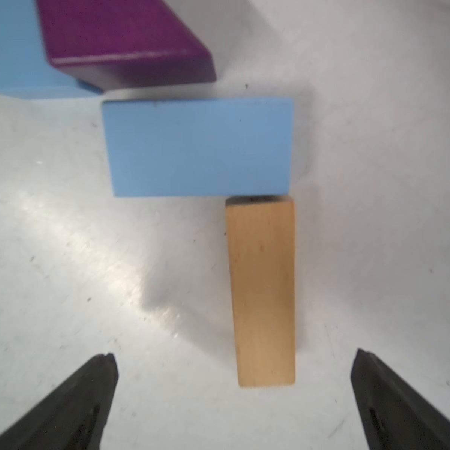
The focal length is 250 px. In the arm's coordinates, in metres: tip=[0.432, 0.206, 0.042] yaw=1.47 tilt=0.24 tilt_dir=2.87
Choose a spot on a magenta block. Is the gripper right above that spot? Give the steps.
Magenta block: pixel (117, 44)
Going straight down, the gripper lands at: (235, 358)
Gap right in the picture ≈ -0.030 m
Gap up in the picture ≈ 0.096 m
Picture right, in the arm's axes = (cos(yaw), sin(yaw)) = (cos(1.47), sin(1.47)) = (0.101, 0.995)
Picture up, in the arm's axes = (-sin(yaw), cos(yaw)) = (-0.995, 0.101)
Move = gap right · picture right + gap up · picture up = -0.030 · (0.101, 0.995) + 0.096 · (-0.995, 0.101) = (-0.099, -0.020) m
Goal = tip + move = (0.432, 0.206) + (-0.099, -0.020) = (0.333, 0.186) m
Distance to move = √((-0.099)² + (-0.020)²) = 0.101 m
Lined up (within 0.02 m)? 0.101 ≥ 0.02, so no
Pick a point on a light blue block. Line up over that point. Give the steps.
Light blue block: pixel (185, 147)
Going straight down, the gripper lands at: (235, 358)
Gap right in the picture ≈ -0.016 m
Gap up in the picture ≈ 0.075 m
Picture right, in the arm's axes = (cos(yaw), sin(yaw)) = (cos(1.47), sin(1.47)) = (0.101, 0.995)
Picture up, in the arm's axes = (-sin(yaw), cos(yaw)) = (-0.995, 0.101)
Move = gap right · picture right + gap up · picture up = -0.016 · (0.101, 0.995) + 0.075 · (-0.995, 0.101) = (-0.076, -0.008) m
Goal = tip + move = (0.432, 0.206) + (-0.076, -0.008) = (0.356, 0.198) m
Distance to move = √((-0.076)² + (-0.008)²) = 0.076 m
Lined up before the move (within 0.02 m)? 0.076 ≥ 0.02, so no
